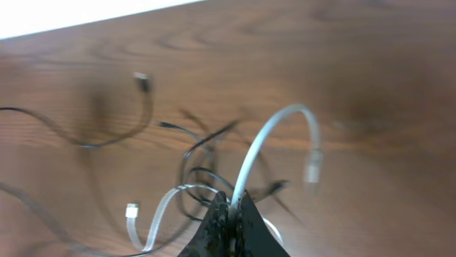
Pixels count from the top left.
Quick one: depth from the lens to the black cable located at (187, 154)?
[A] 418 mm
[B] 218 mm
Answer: [A] 418 mm
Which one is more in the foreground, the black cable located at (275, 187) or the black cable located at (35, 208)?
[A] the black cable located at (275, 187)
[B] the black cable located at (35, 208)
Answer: [A] the black cable located at (275, 187)
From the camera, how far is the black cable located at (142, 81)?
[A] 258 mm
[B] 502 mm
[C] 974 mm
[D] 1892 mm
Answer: [B] 502 mm
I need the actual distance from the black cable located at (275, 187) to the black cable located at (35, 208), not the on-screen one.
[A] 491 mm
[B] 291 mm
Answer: [A] 491 mm
